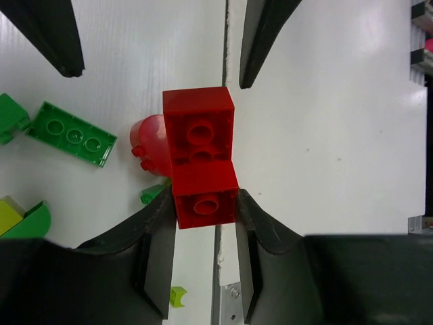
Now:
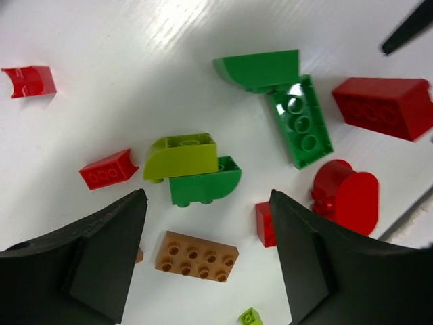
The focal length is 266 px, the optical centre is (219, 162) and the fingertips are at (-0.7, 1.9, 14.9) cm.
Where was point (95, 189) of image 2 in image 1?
out of view
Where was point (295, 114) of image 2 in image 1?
[61, 134]
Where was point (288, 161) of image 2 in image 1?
[94, 167]
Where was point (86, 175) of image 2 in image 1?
out of view
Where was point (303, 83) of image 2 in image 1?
[45, 109]
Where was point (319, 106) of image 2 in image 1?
[74, 116]
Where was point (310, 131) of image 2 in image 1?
[84, 137]
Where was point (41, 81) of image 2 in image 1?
out of view
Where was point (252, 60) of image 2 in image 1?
out of view
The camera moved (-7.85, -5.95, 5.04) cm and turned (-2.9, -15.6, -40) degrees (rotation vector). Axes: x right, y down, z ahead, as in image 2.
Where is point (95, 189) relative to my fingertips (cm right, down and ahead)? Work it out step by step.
Same point in image 1: out of view, so can't triangulate
Depth by eye ~ 18.0 cm
Right of the camera = (x - centre x) * depth / focal length = (95 - 219) * 18.0 / 266 = -8.4 cm
Down from the camera = (y - centre y) * depth / focal length = (189 - 162) * 18.0 / 266 = 1.8 cm
From the fingertips = (right, down, depth) - fingertips = (-8.4, 1.8, 18.0) - (-0.7, 1.9, 14.9) = (-7.7, -0.1, 3.1) cm
Between the fingers? no
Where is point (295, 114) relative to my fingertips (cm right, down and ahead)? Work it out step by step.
Same point in image 1: (61, 134)
Lens distortion: small
With the camera's turn undone = (61, 134) rotated by (2.9, 15.6, 40) degrees = (193, 60)
Shift in x = 193 - 295 = -102 px
Pixels from centre = 193 - 219 = -26 px
Depth = (focal length * move right - pixels from centre * move ahead) / shift = (266 * (-7.85) - (-26) * 5.04) / (-102) = (-2088.1 - (-131.04)) / (-102) = -1957.06 / (-102) = 19.2 cm
Right of the camera = (x - centre x) * depth / focal length = (295 - 219) * 19.2 / 266 = 5.5 cm
Down from the camera = (y - centre y) * depth / focal length = (114 - 162) * 19.2 / 266 = -3.5 cm
From the fingertips = (right, down, depth) - fingertips = (5.5, -3.5, 19.2) - (-0.7, 1.9, 14.9) = (6.2, -5.4, 4.3) cm
Between the fingers? no
